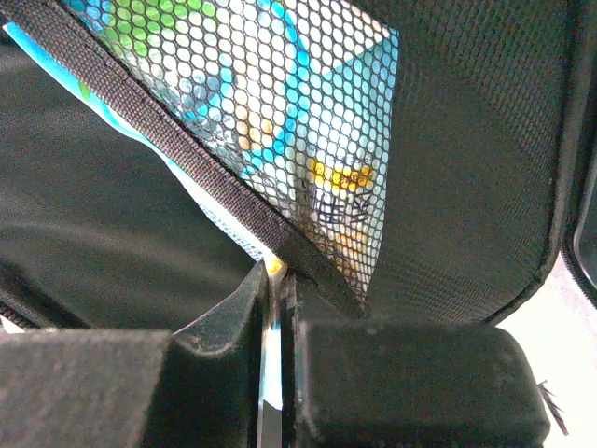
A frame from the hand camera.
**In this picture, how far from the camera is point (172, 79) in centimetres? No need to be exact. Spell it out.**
nine centimetres

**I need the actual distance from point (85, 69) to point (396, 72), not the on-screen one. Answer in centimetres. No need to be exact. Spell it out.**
nine centimetres

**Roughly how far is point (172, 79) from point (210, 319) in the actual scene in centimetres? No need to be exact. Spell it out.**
six centimetres

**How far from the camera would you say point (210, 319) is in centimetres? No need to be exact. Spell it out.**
nine centimetres

